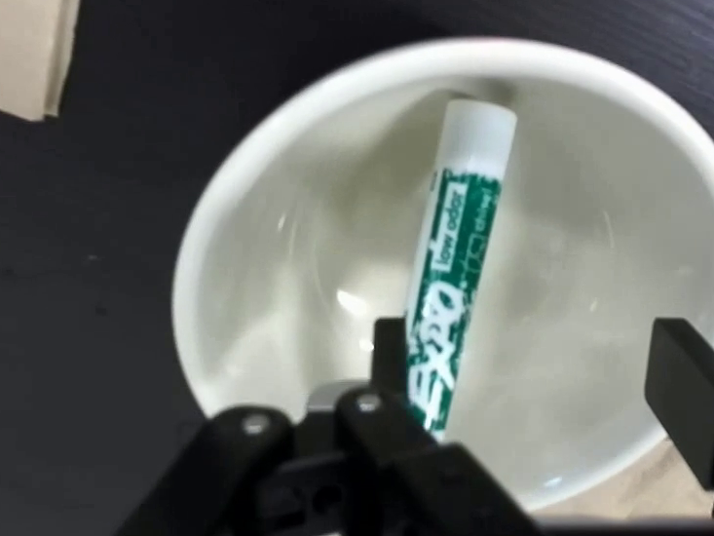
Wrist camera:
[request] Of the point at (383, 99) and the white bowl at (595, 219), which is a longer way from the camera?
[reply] white bowl at (595, 219)
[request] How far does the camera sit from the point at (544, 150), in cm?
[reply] 18.7
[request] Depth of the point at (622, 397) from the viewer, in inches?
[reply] 7.5
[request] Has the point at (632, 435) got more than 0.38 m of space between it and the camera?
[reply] No.
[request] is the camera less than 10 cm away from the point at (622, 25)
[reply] No.
